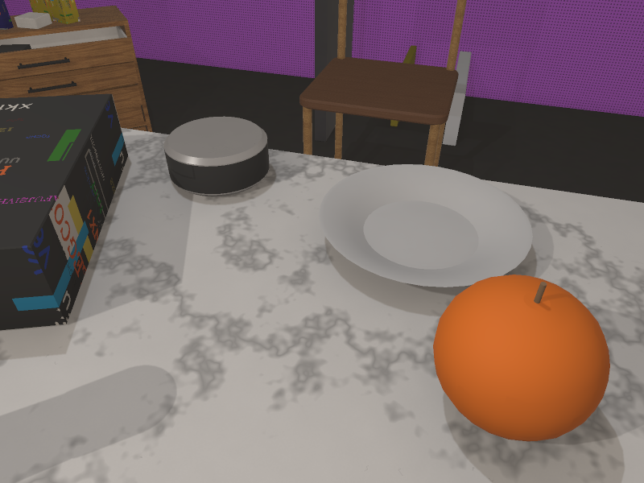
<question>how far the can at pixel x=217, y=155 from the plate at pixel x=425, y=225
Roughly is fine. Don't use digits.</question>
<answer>One hundred sixty-seven millimetres.</answer>
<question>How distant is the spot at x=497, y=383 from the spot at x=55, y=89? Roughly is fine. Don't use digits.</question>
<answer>One thousand nine hundred eighty-seven millimetres.</answer>
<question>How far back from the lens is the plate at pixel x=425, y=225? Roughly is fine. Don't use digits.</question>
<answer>Three hundred sixty-three millimetres.</answer>
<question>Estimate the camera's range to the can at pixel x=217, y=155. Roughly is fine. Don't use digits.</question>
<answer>Three hundred eighty millimetres.</answer>
